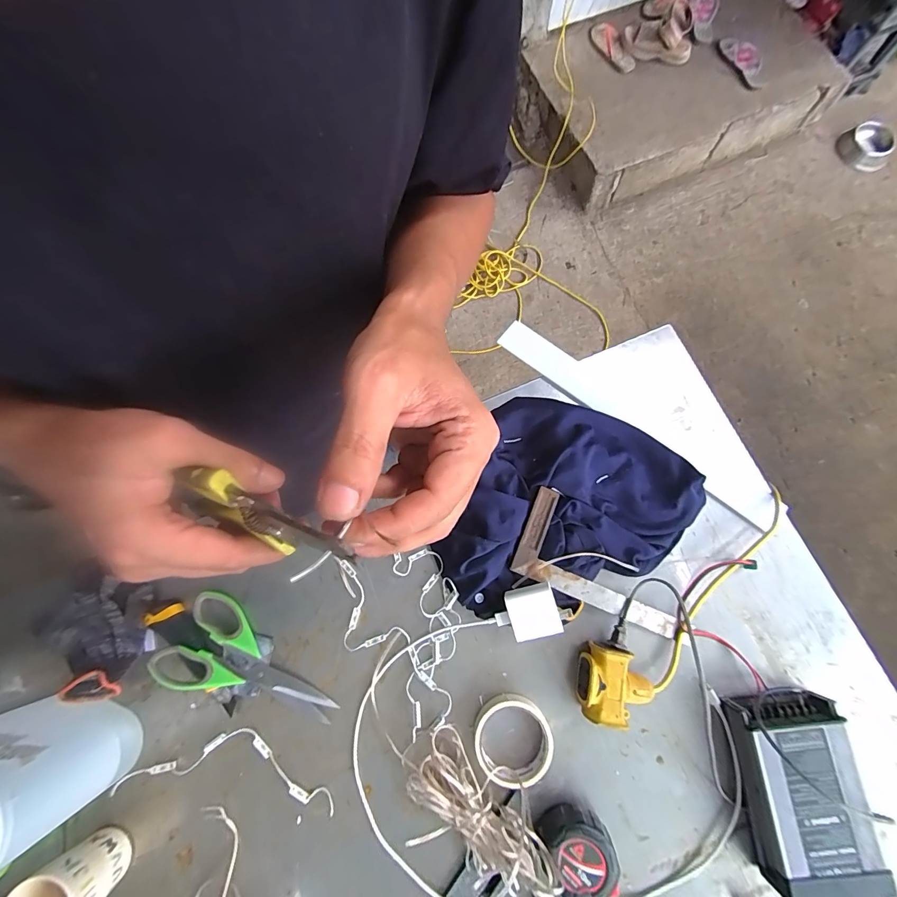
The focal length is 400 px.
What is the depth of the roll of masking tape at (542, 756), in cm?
47.3
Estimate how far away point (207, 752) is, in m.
0.47
